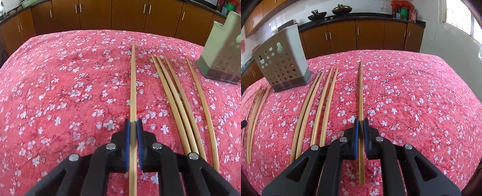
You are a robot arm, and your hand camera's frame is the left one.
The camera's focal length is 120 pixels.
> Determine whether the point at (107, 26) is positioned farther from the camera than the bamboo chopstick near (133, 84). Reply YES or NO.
YES
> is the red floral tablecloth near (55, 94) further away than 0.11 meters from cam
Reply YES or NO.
YES
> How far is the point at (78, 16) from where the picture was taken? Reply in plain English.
The distance from the camera to the point at (78, 16) is 110.2 centimeters.
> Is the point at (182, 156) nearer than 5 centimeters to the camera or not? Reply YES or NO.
NO
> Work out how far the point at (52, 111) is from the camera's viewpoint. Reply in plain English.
Seen from the camera, the point at (52, 111) lies at a depth of 13.6 centimeters.
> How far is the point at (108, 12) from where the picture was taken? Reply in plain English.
The depth of the point at (108, 12) is 106.4 centimeters.
